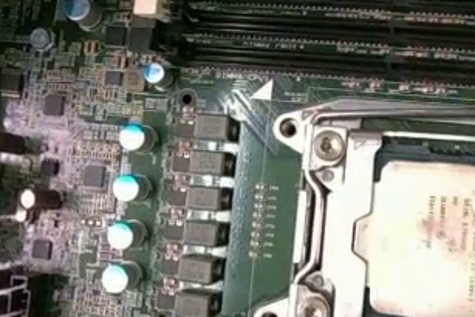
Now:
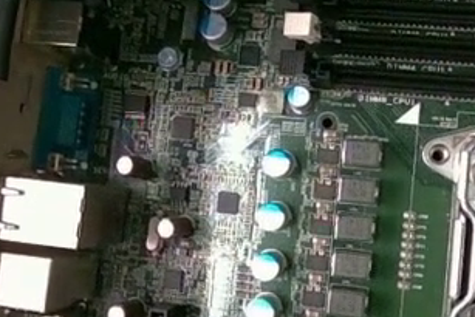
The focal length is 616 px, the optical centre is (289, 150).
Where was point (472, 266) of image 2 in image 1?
[314, 234]
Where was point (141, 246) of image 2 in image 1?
[13, 218]
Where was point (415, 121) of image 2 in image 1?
[268, 96]
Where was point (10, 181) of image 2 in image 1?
out of view
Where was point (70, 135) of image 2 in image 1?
out of view
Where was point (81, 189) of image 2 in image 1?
out of view
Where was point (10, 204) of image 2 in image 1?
out of view
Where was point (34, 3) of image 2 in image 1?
out of view
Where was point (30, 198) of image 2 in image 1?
out of view
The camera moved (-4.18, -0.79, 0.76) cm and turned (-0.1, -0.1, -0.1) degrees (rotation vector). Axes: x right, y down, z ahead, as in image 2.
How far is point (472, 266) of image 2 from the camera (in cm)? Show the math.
In image 1: (314, 234)
Lens distortion: small
With the camera's turn undone = (314, 234) rotated by (0.1, 0.1, 0.1) degrees = (315, 233)
Disparity in x = 315 - 472 = -157 px
Pixels from centre = 315 - 289 = 26 px
Depth = (focal length * move right - pixels from centre * move ahead) / disparity = (616 * (-4.18) - 26 * 0.76) / (-157) = (-2574.88 - 19.76) / (-157) = -2594.64 / (-157) = 16.5 cm
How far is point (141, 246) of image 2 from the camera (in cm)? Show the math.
In image 1: (13, 218)
Lens distortion: small
With the camera's turn undone = (13, 218) rotated by (0.1, 0.1, 0.1) degrees = (14, 216)
Disparity in x = 14 - 141 = -127 px
Pixels from centre = 14 - 289 = -275 px
Depth = (focal length * move right - pixels from centre * move ahead) / disparity = (616 * (-4.18) - (-275) * 0.76) / (-127) = (-2574.88 - (-209)) / (-127) = -2365.88 / (-127) = 18.6 cm
